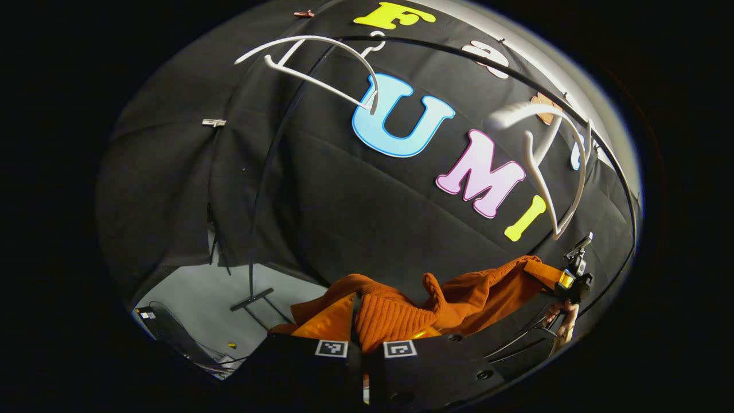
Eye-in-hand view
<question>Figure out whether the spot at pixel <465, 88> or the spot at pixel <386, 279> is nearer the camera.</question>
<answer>spot at pixel <465, 88></answer>
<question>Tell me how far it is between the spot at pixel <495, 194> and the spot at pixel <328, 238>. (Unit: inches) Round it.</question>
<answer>31</answer>
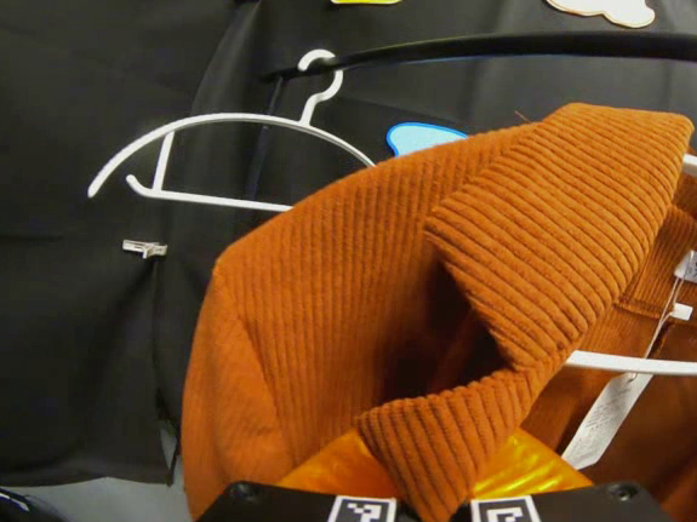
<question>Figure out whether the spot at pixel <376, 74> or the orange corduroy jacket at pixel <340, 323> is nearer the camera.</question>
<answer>orange corduroy jacket at pixel <340, 323></answer>
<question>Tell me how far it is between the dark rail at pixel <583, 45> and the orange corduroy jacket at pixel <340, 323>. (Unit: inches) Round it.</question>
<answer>8</answer>
